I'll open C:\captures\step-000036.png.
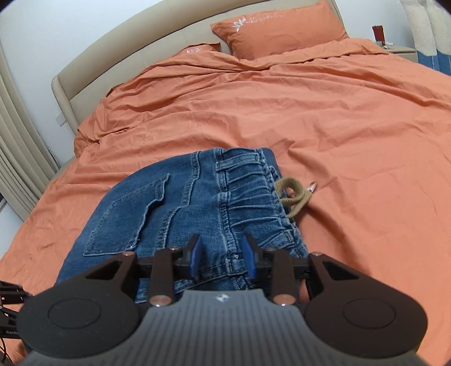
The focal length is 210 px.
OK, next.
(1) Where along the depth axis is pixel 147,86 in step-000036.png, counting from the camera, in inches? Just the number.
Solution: 31.8
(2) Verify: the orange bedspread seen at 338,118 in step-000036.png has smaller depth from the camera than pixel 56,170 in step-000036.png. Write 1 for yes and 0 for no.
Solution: 1
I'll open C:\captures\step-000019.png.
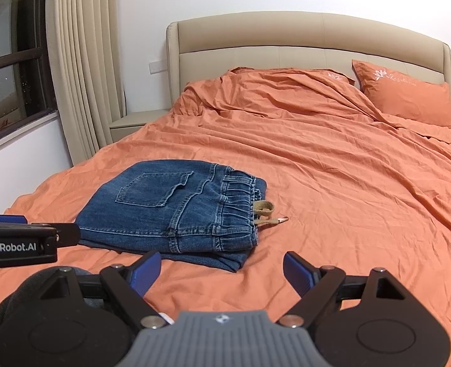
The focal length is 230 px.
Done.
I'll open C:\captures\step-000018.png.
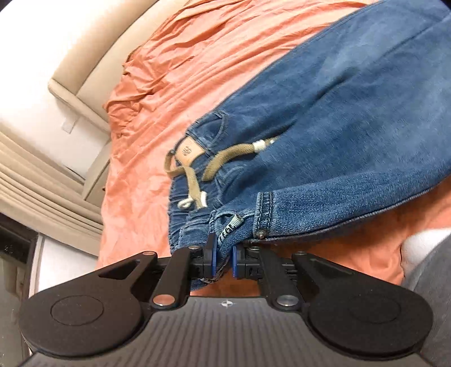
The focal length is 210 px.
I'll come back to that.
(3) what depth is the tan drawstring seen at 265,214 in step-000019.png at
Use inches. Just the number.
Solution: 14.9
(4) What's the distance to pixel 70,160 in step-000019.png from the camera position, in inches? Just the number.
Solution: 51.6
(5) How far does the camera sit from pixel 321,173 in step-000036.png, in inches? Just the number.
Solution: 9.1
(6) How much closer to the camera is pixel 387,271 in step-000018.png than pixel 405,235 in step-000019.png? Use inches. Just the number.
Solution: 7.3
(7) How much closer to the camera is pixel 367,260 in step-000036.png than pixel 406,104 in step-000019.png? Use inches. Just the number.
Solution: 29.0
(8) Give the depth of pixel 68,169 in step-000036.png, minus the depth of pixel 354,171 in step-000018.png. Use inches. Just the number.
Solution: 25.3
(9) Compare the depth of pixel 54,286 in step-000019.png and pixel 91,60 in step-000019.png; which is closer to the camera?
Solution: pixel 54,286 in step-000019.png
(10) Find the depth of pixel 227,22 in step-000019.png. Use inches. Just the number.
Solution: 47.1
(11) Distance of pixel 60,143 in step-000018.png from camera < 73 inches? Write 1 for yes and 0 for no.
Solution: 1
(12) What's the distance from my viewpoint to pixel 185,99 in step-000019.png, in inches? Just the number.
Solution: 45.7
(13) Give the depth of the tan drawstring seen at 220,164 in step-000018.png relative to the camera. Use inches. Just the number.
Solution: 11.4
